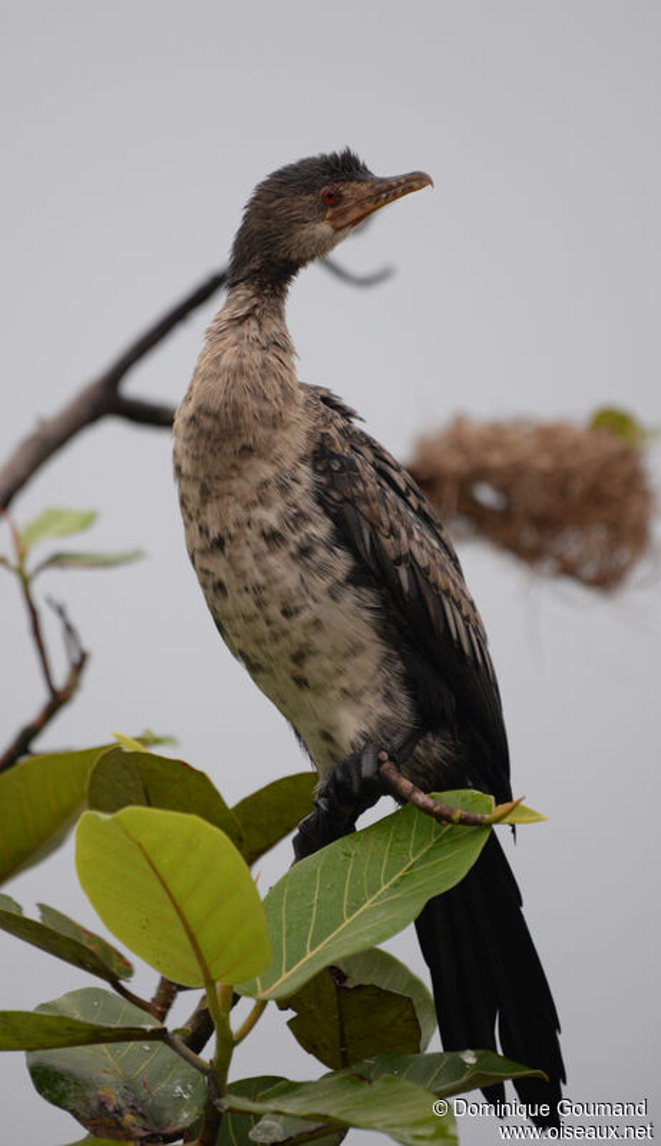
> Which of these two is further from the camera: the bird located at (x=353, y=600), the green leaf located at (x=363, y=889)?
the bird
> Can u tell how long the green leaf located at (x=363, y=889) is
11.7 centimetres
